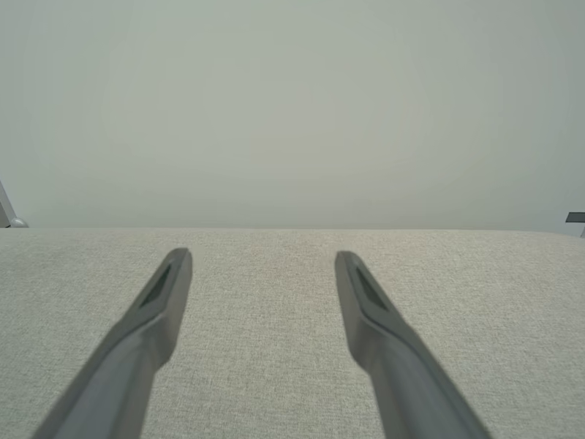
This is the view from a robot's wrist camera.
<question>Along the viewing direction, how far away is pixel (273, 37) (mm)? No need to be exact.</question>
<answer>558 millimeters</answer>
<question>What's the depth of pixel (350, 113) in this frame (mm)? No need to be exact.</question>
<answer>606 millimeters</answer>
<question>In terms of depth, which comes first from the camera: pixel (482, 228) or pixel (493, 107)?</question>
<answer>pixel (493, 107)</answer>
<question>Work out how far pixel (491, 8) is from the camera's viewpoint. Answer in mm. No need to be exact.</question>
<answer>522 millimeters</answer>
<question>What distance is there between pixel (491, 8) and pixel (493, 107) (mm)? No need to be exact.</question>
<answer>140 millimeters</answer>
